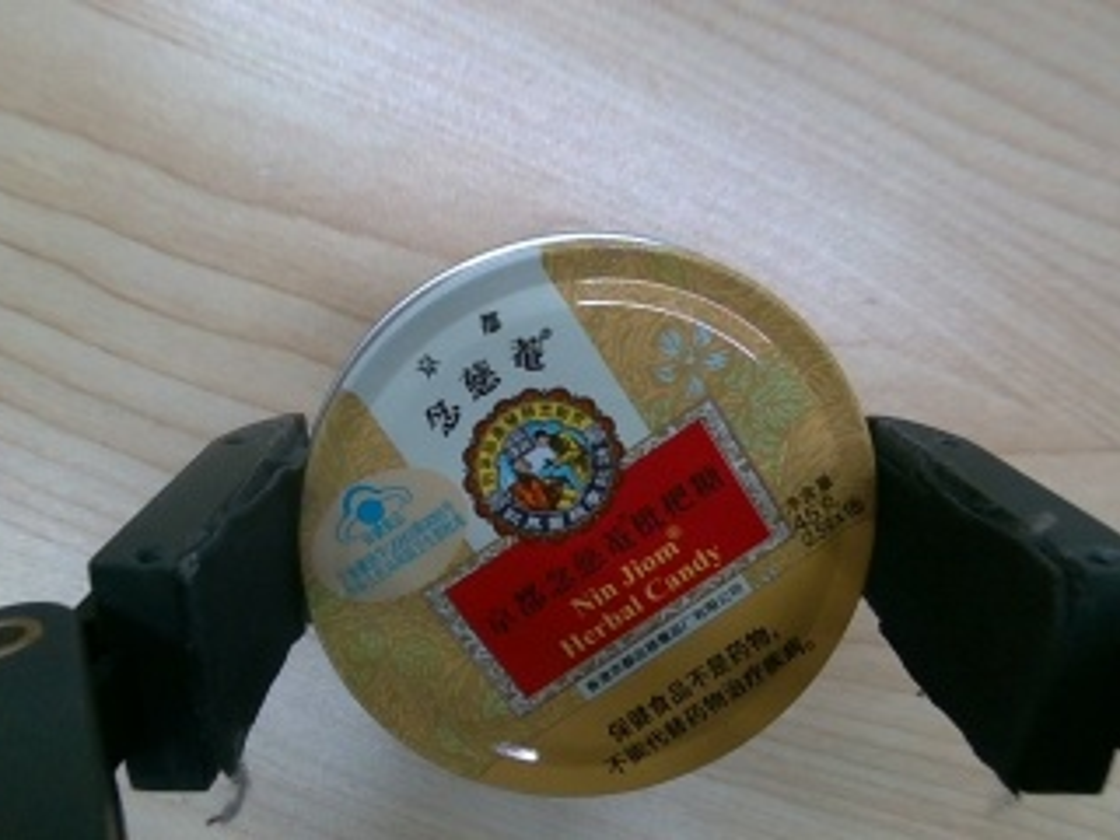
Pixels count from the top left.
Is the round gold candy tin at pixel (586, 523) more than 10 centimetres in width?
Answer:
No.
